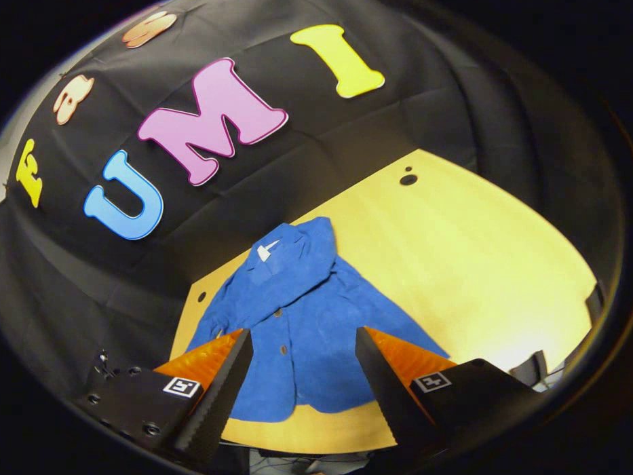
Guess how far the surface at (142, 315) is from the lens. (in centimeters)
Around 71.9 centimeters.

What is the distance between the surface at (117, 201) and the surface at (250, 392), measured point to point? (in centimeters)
I get 78.3 centimeters.

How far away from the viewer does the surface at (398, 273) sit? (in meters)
It's 0.391 meters away.

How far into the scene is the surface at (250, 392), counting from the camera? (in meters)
The depth is 0.311 meters.

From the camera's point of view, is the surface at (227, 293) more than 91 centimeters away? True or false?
False.

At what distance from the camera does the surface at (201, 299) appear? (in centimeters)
72.4 centimeters.

